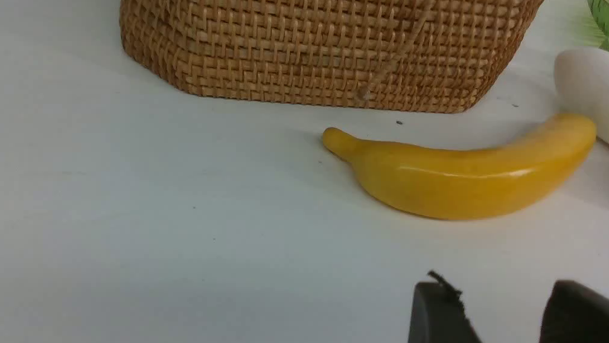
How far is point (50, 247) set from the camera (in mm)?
222

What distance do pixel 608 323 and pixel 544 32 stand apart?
1.526 ft

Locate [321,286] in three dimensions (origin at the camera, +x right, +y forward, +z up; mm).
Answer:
(8, 246, -52)

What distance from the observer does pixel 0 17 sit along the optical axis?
331 millimetres

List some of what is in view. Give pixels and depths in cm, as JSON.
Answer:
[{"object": "banana", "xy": [466, 169], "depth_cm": 26.9}]

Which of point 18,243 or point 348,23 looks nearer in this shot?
point 18,243

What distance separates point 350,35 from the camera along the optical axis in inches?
12.06

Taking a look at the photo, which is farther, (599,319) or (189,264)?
(189,264)

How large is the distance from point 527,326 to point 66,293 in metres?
0.200

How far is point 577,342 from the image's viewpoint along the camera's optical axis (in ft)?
0.331

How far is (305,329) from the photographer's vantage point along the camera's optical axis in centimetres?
22.7

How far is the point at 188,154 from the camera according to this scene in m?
0.285

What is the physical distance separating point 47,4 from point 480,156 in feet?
0.942

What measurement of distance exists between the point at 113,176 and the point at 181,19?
94mm

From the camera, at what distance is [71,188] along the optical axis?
24.8cm

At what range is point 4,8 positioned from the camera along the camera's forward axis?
34.0 centimetres

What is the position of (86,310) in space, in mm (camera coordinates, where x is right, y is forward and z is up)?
(-83, 206, -53)

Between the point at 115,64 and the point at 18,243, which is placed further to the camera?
the point at 115,64
